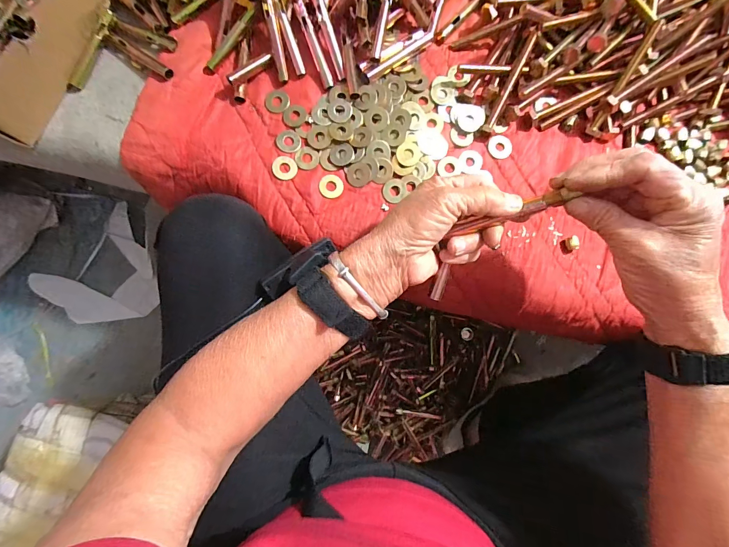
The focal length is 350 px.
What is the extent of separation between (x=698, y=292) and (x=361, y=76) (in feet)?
1.087

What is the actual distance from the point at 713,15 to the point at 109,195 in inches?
39.43

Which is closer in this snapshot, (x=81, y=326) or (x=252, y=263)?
(x=252, y=263)

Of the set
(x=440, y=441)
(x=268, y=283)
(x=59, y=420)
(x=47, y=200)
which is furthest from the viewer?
(x=47, y=200)

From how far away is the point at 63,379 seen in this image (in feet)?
2.411

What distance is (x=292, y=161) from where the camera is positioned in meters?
0.360

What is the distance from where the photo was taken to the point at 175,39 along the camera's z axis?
380 mm

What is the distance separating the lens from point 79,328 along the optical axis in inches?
29.52

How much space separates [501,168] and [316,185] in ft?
0.634

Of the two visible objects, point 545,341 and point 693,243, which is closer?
point 693,243

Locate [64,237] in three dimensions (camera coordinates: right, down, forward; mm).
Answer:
(-675, -80, 793)

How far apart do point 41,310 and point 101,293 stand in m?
0.120

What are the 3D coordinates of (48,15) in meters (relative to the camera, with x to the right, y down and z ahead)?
(-0.299, -0.244, 0.334)

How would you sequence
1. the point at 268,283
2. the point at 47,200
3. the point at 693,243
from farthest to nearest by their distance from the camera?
the point at 47,200 → the point at 268,283 → the point at 693,243

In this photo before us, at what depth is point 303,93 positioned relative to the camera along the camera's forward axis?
37.0cm

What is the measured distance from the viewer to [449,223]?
259 millimetres

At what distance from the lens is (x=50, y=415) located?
551mm

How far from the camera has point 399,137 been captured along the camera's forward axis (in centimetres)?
36.1

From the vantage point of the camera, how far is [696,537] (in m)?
0.237

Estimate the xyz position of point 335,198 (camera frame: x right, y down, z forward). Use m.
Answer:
(-0.030, -0.076, 0.358)

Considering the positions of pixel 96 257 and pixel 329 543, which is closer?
pixel 329 543

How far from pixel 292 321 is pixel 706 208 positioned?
0.274m

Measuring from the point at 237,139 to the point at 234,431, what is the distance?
0.901 feet
